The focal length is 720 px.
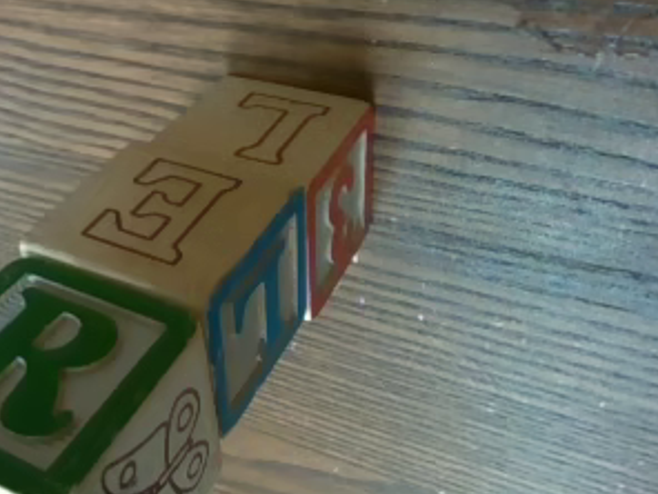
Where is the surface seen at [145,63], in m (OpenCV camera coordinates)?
(-0.037, -0.037, 0.147)

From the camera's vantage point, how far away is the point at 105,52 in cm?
15.0

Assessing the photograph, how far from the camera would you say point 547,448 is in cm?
16.7

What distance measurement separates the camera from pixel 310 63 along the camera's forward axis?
132 millimetres

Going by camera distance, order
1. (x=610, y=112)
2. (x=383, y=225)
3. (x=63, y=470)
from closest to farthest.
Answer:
(x=63, y=470) < (x=610, y=112) < (x=383, y=225)

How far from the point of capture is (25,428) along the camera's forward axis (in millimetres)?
76

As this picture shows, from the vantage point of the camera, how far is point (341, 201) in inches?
4.95

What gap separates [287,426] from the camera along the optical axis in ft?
0.678

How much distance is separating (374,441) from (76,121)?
112 mm

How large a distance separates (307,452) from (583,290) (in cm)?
10.6

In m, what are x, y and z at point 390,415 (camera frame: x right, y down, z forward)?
(0.015, 0.043, 0.184)

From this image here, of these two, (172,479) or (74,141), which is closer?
(172,479)

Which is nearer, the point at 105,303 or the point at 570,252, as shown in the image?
the point at 105,303

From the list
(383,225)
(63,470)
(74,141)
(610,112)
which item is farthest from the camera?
(74,141)

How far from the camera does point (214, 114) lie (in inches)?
4.95

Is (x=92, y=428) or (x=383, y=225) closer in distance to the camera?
(x=92, y=428)

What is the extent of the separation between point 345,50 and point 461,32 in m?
0.021

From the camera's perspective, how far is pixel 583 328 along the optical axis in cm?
14.2

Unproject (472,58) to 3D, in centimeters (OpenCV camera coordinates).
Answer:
(2.3, -3.0, 11.9)

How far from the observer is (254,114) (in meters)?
0.126

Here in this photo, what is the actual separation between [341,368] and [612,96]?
0.094 metres

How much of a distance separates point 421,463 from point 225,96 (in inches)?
4.43

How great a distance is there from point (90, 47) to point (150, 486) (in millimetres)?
101
